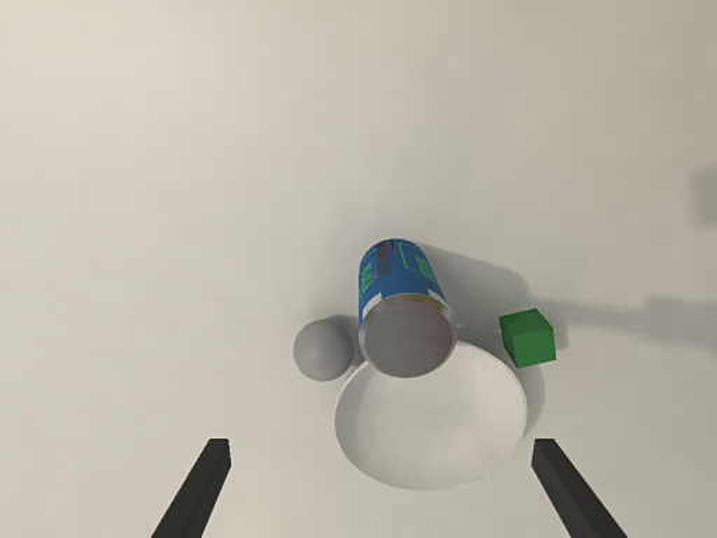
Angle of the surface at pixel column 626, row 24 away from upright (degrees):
90
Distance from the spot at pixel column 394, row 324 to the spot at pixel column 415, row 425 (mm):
233
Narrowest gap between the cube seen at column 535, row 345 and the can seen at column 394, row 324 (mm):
84
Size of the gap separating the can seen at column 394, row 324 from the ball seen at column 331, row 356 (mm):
34
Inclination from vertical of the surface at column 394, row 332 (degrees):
90
